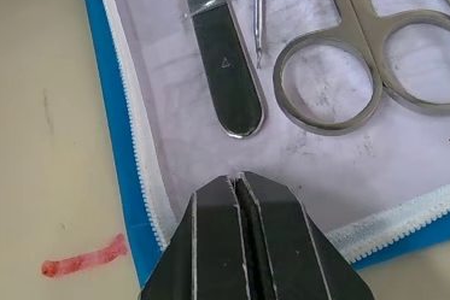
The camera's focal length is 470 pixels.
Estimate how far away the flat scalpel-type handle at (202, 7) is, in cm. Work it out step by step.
Real size ~ 1.0 cm
Edge pixels: (189, 11), (226, 1)
Size in pixels = sqrt((226 - 189)**2 + (11 - 1)**2) = 38 px
Depth = focal length * real size / size in pixels = 470 * 1.0 / 38 = 12.4 cm
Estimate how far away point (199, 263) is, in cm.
6.6
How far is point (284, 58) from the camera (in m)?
0.114
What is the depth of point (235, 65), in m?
0.116
